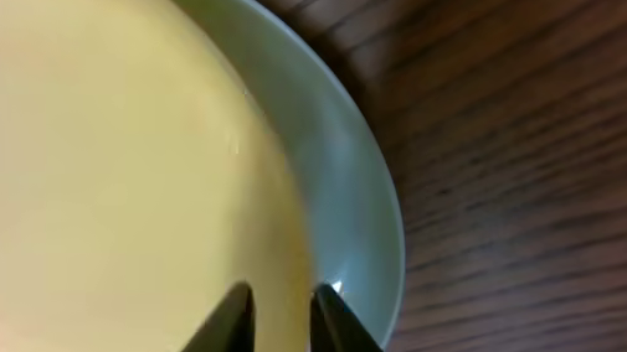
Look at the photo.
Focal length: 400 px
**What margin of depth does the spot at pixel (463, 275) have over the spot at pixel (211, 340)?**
7.5 centimetres.

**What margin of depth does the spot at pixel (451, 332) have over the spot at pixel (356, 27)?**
3.7 centimetres.

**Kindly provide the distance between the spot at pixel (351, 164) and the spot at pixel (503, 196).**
4.7 centimetres.

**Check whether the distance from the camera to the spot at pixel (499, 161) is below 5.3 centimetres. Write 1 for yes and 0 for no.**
0

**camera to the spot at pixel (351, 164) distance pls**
12.3 centimetres.

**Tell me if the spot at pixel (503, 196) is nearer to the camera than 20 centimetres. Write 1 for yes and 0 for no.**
1

